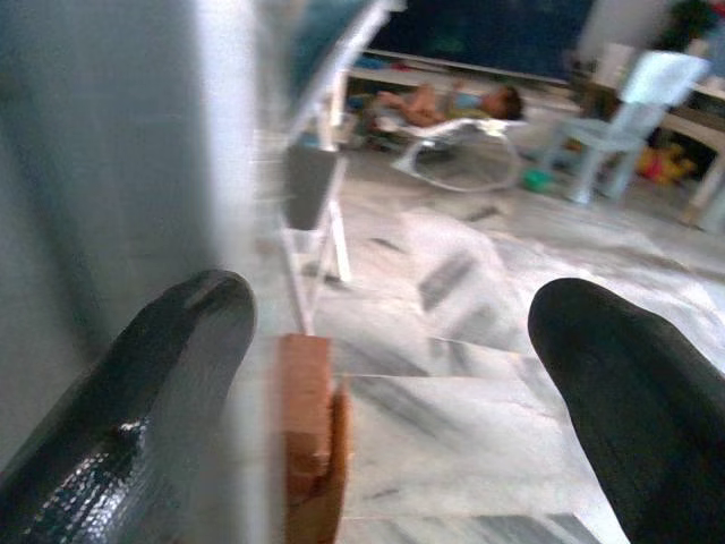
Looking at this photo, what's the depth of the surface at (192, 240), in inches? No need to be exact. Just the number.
4
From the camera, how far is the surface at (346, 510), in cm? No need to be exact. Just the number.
82
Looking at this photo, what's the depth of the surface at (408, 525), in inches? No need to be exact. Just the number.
32
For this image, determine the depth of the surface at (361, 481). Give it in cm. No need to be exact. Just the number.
86
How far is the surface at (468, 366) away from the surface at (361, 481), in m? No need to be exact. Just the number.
0.39
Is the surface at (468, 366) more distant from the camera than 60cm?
Yes.
